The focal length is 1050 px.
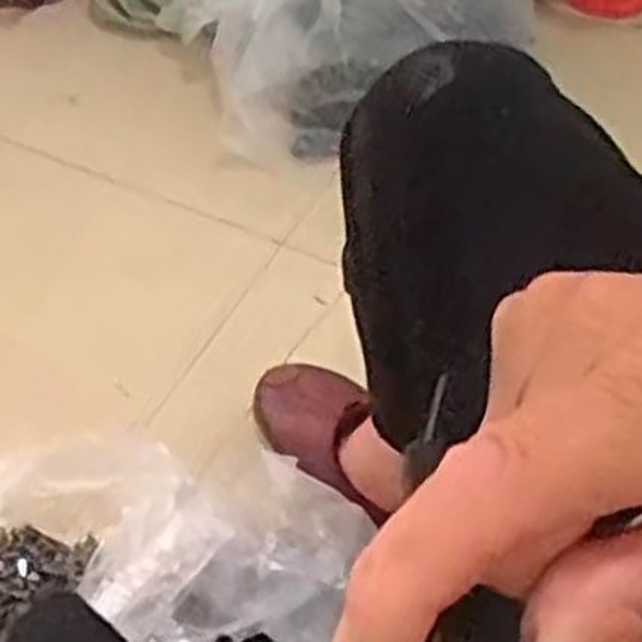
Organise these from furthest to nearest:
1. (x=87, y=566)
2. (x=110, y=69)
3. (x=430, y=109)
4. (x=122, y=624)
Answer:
1. (x=110, y=69)
2. (x=87, y=566)
3. (x=122, y=624)
4. (x=430, y=109)

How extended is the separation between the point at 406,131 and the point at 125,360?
63.2cm

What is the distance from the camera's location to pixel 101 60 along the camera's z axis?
1.312 metres

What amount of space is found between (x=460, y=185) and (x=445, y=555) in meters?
0.392

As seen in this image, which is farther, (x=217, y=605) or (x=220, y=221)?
(x=220, y=221)

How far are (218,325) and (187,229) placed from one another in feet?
0.420

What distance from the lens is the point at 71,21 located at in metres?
1.371

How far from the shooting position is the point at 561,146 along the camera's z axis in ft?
1.699

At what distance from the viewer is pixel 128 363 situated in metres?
1.102

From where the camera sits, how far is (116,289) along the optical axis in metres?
1.147

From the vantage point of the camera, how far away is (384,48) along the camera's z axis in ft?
3.672

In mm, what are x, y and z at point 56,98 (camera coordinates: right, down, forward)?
(-318, -268, 1278)

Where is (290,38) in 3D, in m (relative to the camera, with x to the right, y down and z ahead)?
(-0.034, -0.320, 1.182)

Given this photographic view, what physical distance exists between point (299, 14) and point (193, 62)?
7.23 inches

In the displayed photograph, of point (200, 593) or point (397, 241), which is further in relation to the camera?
point (200, 593)

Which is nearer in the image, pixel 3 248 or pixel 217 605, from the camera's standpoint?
pixel 217 605

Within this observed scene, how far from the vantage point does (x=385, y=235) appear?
1.875ft

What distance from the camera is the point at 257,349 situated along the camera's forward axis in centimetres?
106.3

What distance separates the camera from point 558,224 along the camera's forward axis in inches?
21.04

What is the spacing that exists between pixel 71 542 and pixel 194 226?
0.375m

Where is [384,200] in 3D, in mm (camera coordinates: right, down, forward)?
(34, -64, 561)

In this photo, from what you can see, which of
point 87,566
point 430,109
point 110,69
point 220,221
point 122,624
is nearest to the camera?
point 430,109

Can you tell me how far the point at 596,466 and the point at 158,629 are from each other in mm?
615
